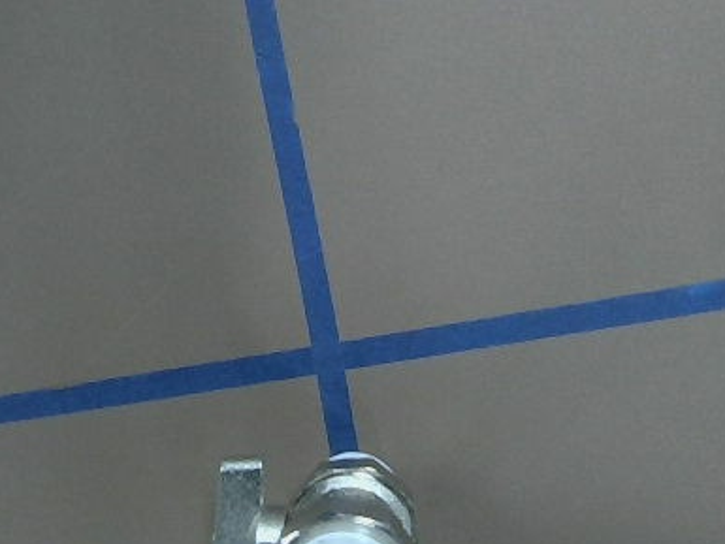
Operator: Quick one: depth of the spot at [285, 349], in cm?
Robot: 30
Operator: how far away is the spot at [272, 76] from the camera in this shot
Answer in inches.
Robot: 12
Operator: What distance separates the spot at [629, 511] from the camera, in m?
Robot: 0.30
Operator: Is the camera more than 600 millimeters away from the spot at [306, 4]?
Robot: no
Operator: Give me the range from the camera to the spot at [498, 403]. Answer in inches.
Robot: 12
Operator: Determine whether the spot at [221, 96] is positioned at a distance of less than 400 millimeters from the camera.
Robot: yes
